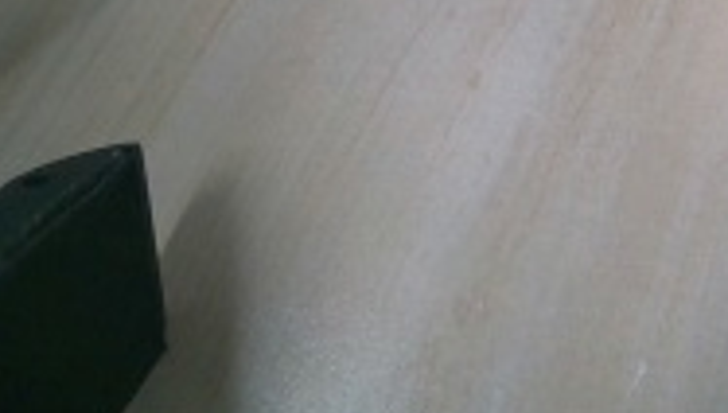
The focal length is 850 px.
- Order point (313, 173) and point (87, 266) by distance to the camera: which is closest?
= point (87, 266)
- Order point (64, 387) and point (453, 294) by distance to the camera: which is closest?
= point (64, 387)
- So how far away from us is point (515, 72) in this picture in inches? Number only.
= 4.3
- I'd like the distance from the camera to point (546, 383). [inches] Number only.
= 3.8
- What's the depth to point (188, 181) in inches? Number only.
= 4.3
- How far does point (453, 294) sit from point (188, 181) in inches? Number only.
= 1.4
